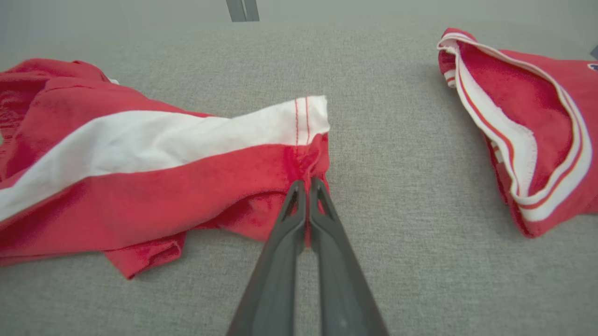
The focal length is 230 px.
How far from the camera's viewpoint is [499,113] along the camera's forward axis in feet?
0.56

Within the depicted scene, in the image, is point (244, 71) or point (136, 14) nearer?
point (244, 71)

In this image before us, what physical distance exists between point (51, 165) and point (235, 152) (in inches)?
4.24

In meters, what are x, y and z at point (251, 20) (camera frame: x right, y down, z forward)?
(-0.121, -0.397, 0.616)

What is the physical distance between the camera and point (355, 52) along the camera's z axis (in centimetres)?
26.1

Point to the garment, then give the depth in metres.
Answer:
(140, 154), 0.127 metres

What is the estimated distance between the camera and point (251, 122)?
0.385 feet

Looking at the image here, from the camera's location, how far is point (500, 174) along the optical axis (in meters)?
0.15

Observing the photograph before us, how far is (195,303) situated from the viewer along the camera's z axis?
0.13 m

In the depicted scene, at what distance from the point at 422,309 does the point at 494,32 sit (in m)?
0.36

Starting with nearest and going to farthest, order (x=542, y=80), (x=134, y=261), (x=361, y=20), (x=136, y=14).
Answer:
1. (x=134, y=261)
2. (x=542, y=80)
3. (x=361, y=20)
4. (x=136, y=14)

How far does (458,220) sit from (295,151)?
0.12m

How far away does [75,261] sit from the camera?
0.493 ft

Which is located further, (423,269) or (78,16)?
(78,16)

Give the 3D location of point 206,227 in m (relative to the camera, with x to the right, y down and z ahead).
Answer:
(-0.060, 0.041, 0.153)

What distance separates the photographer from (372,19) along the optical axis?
0.32 metres

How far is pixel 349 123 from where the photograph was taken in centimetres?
19.5

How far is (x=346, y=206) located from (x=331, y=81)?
0.436 feet
